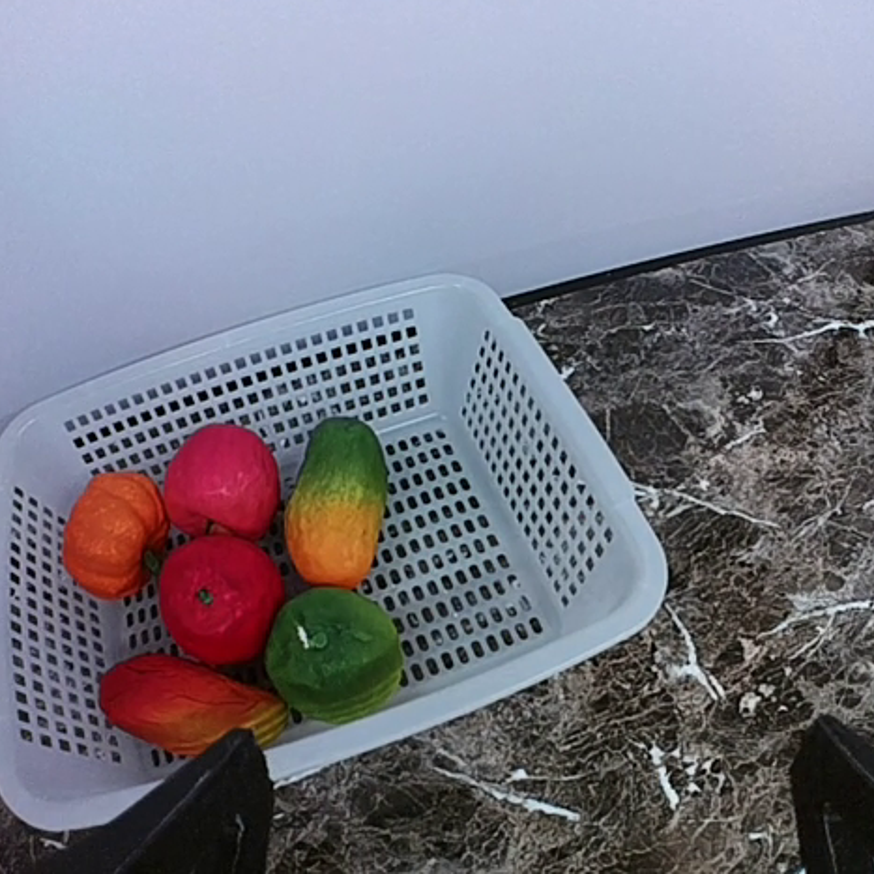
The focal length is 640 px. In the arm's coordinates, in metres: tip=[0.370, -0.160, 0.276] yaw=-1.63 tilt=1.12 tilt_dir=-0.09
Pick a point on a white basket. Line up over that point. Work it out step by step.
White basket: at (521, 556)
Where the gripper would land: (503, 849)
Error right in the picture ≈ 0.010 m
Error up in the picture ≈ 0.177 m
Picture right, in the arm's axes = (cos(yaw), sin(yaw)) = (cos(-1.63), sin(-1.63)) = (-0.059, -0.998)
Picture up, in the arm's axes = (-sin(yaw), cos(yaw)) = (0.998, -0.059)
Move = error right × picture right + error up × picture up = 0.010 × (-0.059, -0.998) + 0.177 × (0.998, -0.059) = (0.176, -0.020) m
New position = tip + move = (0.370, -0.160) + (0.176, -0.020) = (0.546, -0.180) m
Distance to move = √(0.176² + (-0.020)²) = 0.177 m
Lined up to begin with (within 0.02 m)? 0.177 ≥ 0.02, so no
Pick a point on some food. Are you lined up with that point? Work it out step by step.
Food: at (337, 504)
Where the gripper would land: (503, 849)
Error right in the picture ≈ -0.098 m
Error up in the picture ≈ 0.179 m
Picture right, in the arm's axes = (cos(yaw), sin(yaw)) = (cos(-1.63), sin(-1.63)) = (-0.059, -0.998)
Picture up, in the arm's axes = (-sin(yaw), cos(yaw)) = (0.998, -0.059)
Move = error right × picture right + error up × picture up = -0.098 × (-0.059, -0.998) + 0.179 × (0.998, -0.059) = (0.184, 0.087) m
New position = tip + move = (0.370, -0.160) + (0.184, 0.087) = (0.554, -0.073) m
Distance to move = √(0.184² + 0.087²) = 0.204 m
Lined up (within 0.02 m)? 0.204 ≥ 0.02, so no
